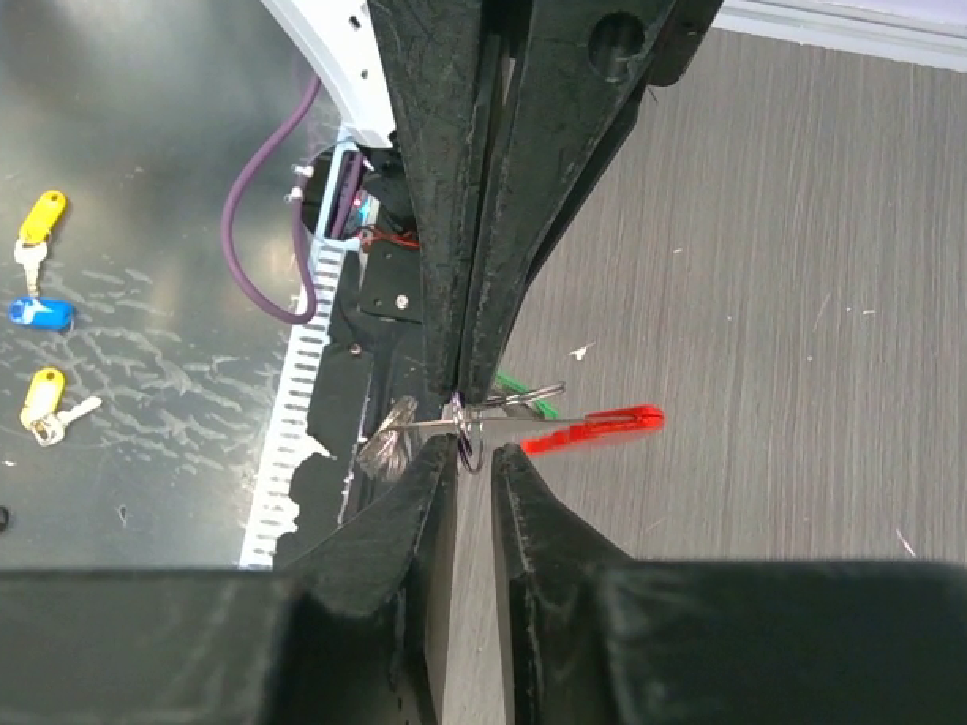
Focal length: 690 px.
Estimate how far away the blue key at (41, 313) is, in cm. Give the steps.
True size ~ 5.0 cm
Edge pixels: (8, 310), (71, 316)
Size in pixels = sqrt((71 - 8)**2 + (316 - 310)**2) = 63 px
Depth = focal length * true size / size in pixels = 690 * 5.0 / 63 = 54.8 cm
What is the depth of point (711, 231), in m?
0.571
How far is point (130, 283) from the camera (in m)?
0.541
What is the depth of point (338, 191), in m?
0.564
